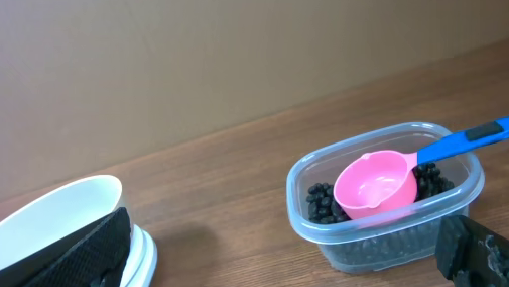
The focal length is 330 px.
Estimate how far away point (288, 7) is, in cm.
56.4
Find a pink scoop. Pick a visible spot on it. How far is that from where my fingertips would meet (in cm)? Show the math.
Where the fingertips would meet: at (288, 229), depth: about 9.5 cm
Pink scoop: at (376, 185), depth: about 30.8 cm
Ahead = object depth - fingertip depth = 30.8 - 9.5 = 21.3 cm
Right of the fingertips: about 8.3 cm
Down from the fingertips: about 3.7 cm
Distance = sqrt(ahead^2 + right^2 + down^2) = sqrt(21.3^2 + 8.3^2 + 3.7^2) = 23.2 cm
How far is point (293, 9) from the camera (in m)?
0.566
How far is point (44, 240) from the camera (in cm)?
37.8
